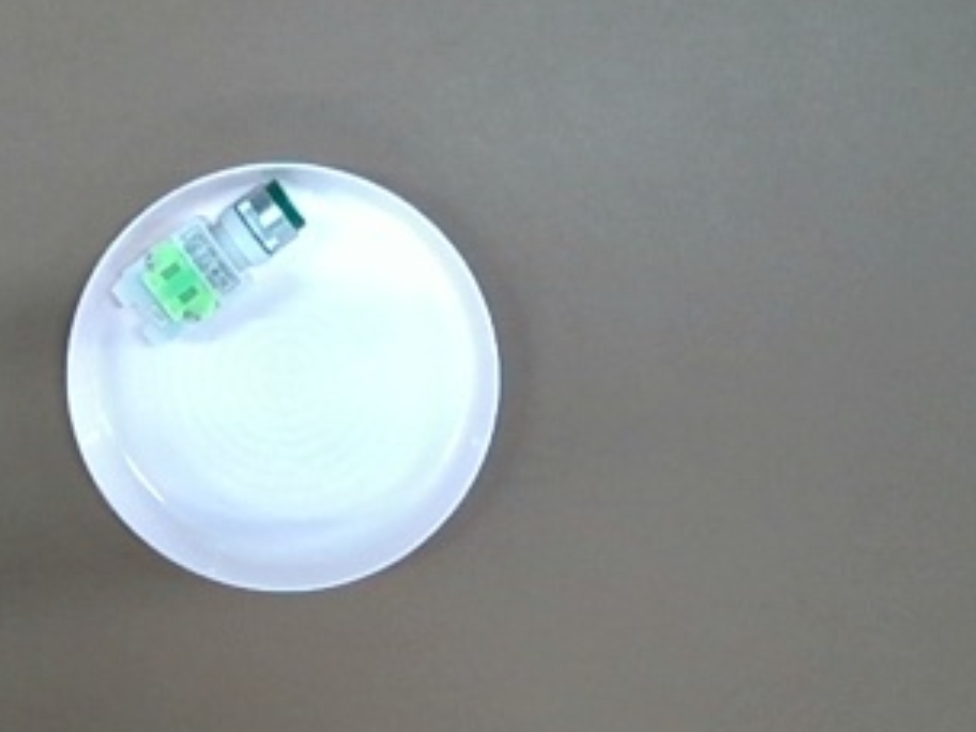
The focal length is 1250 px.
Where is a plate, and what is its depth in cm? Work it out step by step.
Position in the image: (293, 444)
Endpoints: (69, 377), (499, 377)
Apparent size = 499 - 69 = 430 px
True size: about 18.2 cm
Depth = focal length * true size / apparent size = 1250 * 18.2 / 430 = 52.9 cm
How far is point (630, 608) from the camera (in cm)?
56.1
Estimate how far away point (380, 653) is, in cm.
56.8
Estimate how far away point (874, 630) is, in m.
0.56
